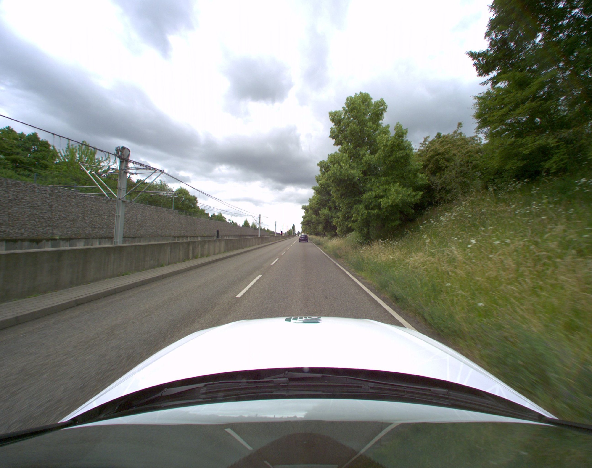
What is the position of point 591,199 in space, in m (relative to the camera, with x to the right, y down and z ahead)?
(7.54, -0.85, 5.73)

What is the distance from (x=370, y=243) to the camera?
12953mm

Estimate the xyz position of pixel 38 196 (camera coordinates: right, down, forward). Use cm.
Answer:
(-1552, -214, 1316)

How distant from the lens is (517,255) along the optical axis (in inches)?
152

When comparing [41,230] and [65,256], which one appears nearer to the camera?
[65,256]

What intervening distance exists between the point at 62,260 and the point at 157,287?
7.23ft

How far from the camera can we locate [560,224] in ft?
15.2

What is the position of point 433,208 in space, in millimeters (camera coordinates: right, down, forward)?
(8999, -1603, 14948)

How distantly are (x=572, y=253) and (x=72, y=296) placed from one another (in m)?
10.5

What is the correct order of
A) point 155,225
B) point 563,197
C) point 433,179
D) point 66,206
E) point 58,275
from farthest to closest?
point 155,225, point 66,206, point 433,179, point 563,197, point 58,275

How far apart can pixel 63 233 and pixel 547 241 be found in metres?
22.8

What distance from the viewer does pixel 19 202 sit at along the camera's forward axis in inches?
483

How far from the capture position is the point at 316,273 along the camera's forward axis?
8.75 m

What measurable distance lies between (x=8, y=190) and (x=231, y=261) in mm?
12248

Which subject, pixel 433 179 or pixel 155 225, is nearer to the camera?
pixel 433 179

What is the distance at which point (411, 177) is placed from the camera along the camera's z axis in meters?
11.9

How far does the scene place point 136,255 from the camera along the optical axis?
26.7 ft

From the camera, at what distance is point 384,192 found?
11.7 metres

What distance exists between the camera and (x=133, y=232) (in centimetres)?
2031

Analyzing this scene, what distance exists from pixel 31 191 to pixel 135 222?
802 centimetres

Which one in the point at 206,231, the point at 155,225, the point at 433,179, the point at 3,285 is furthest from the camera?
the point at 206,231

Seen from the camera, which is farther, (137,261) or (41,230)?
(41,230)

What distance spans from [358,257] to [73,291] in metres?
9.43
